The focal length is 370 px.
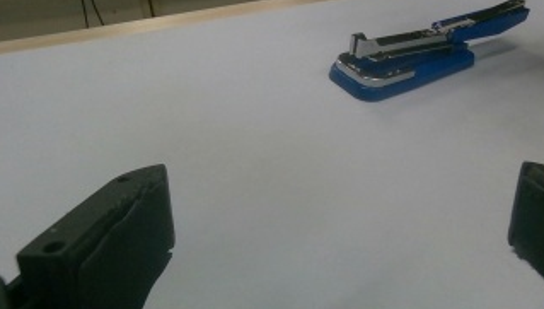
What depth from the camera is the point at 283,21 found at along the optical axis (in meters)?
0.405

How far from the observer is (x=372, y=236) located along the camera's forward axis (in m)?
0.181

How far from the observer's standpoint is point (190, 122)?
26.1 cm

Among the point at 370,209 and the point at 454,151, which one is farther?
the point at 454,151

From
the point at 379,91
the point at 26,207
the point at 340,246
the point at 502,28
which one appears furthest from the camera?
the point at 502,28

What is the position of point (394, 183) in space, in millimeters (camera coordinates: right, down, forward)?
(71, 17, 209)

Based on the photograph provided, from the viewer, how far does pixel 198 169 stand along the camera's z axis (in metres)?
0.223

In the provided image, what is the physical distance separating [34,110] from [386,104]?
25.3 centimetres

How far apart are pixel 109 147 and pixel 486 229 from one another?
0.735 ft

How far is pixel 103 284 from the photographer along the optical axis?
6.7 centimetres

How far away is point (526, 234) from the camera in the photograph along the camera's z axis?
0.270 ft

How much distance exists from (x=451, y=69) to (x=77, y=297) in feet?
1.048

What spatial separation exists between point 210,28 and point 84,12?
3.655 feet

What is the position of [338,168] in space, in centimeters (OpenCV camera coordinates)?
(4.0, 0.8, 22.1)

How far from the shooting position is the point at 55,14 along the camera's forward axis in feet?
4.094

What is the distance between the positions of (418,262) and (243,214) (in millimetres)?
90

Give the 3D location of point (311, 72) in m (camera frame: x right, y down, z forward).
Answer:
(0.034, -0.070, 0.315)

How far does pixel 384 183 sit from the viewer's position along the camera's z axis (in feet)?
0.687

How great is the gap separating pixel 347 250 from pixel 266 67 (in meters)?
0.195

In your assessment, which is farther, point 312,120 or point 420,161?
point 312,120

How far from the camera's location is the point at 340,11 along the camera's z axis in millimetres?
430

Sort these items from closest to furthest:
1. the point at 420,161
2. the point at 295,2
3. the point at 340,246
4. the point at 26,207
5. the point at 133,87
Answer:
the point at 340,246
the point at 26,207
the point at 420,161
the point at 133,87
the point at 295,2

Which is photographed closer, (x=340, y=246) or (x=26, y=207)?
(x=340, y=246)
